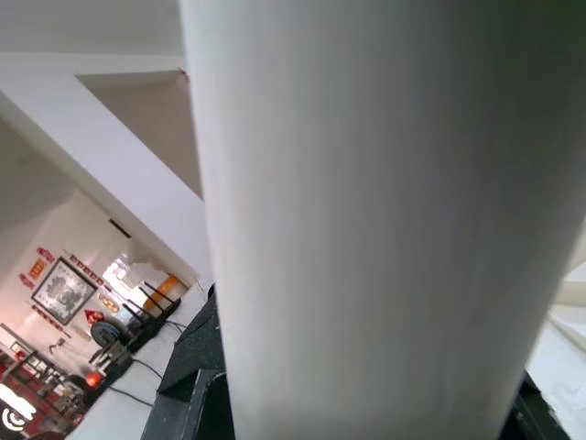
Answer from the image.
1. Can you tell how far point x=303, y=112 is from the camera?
4.3 centimeters
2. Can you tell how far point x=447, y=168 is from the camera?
4.3 centimeters
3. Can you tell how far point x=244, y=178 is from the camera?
4.9 centimeters
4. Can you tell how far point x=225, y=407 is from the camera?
6.6 centimeters
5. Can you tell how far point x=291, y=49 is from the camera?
4.2 centimeters
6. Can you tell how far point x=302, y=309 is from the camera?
5.2 centimeters
